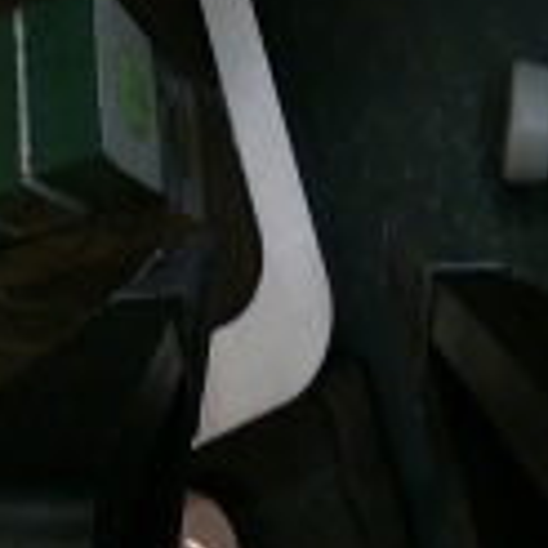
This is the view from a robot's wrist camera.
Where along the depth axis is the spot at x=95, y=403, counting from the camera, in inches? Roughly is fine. 3
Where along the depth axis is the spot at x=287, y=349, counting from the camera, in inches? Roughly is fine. 8
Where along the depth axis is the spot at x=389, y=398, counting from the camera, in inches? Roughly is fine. 8
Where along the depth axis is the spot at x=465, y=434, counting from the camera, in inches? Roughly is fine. 5
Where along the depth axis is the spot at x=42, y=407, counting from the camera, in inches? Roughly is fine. 3
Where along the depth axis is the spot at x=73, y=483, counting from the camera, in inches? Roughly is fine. 3
